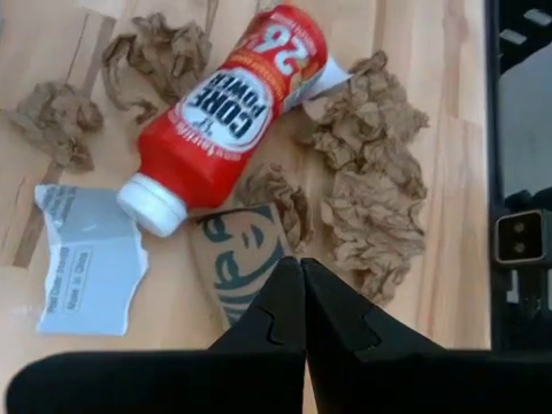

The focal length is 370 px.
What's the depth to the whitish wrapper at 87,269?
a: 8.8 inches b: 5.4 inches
a
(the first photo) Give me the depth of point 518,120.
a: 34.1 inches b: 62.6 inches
b
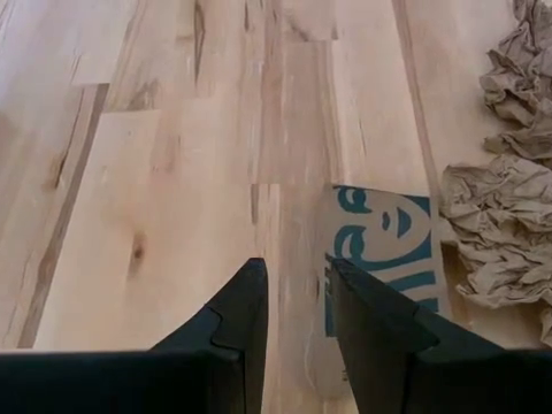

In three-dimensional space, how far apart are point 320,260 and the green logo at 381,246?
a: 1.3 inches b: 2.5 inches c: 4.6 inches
a
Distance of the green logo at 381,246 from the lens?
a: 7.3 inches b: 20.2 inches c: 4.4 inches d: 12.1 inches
a
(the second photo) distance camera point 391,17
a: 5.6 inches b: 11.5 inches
b
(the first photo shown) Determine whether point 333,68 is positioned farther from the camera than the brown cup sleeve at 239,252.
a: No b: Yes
b
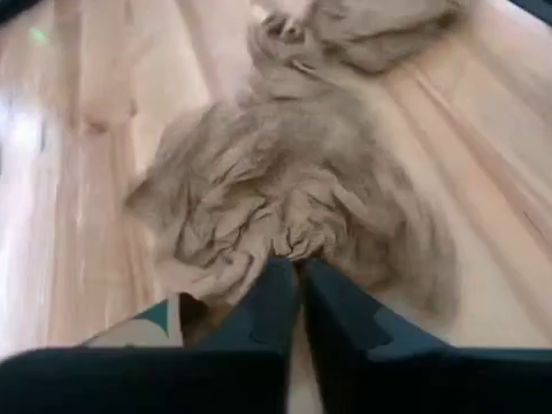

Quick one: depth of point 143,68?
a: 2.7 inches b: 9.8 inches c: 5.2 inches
b
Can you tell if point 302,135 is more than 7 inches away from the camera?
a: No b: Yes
a
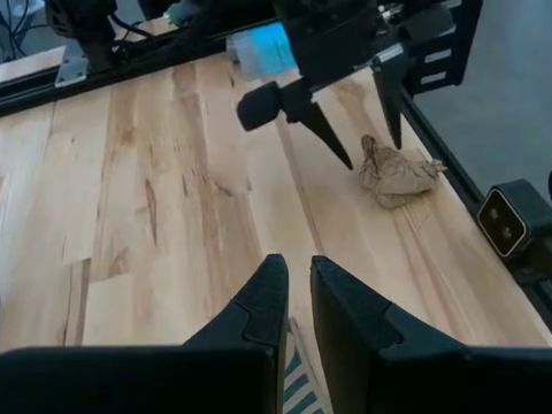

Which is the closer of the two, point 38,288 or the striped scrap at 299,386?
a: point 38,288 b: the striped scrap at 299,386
b
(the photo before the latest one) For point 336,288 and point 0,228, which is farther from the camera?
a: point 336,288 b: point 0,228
b
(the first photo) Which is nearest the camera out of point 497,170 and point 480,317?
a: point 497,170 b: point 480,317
b
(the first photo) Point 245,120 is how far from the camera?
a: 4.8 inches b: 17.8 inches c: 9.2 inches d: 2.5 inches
c
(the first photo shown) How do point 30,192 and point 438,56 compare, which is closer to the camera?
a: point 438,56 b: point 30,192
b
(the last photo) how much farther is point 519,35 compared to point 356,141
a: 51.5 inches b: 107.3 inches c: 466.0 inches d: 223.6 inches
a
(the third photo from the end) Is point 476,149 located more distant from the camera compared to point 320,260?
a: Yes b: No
a
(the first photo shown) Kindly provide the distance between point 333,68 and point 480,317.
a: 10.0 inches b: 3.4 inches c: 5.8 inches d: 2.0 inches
a
